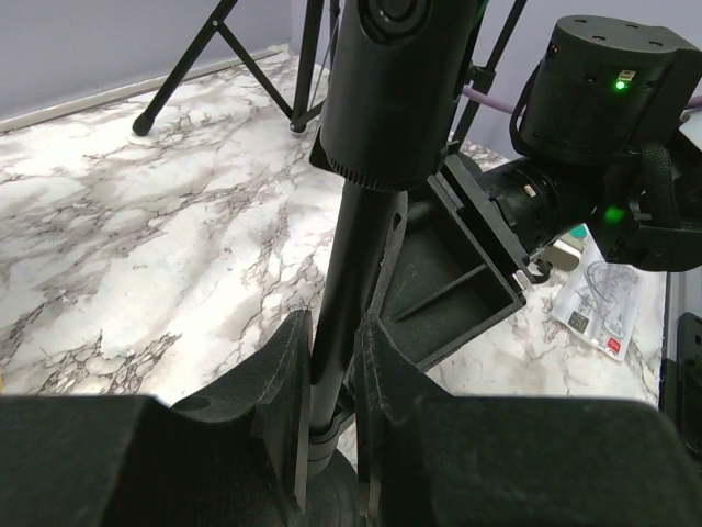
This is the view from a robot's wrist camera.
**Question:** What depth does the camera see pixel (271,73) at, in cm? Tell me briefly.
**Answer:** From where the picture was taken, pixel (271,73) is about 71.0 cm away.

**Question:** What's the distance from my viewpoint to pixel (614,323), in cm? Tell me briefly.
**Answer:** Relative to the camera, pixel (614,323) sits at a depth of 46.4 cm.

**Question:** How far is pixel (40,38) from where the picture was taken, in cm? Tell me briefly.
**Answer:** From the viewpoint of this photo, pixel (40,38) is 47.5 cm away.

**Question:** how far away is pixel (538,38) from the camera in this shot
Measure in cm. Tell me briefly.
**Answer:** From the lens, pixel (538,38) is about 60.9 cm away.

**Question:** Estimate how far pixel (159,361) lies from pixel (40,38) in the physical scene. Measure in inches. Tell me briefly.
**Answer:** Taking depth into account, pixel (40,38) and pixel (159,361) are 16.3 in apart.

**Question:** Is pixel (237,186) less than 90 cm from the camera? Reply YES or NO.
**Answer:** YES

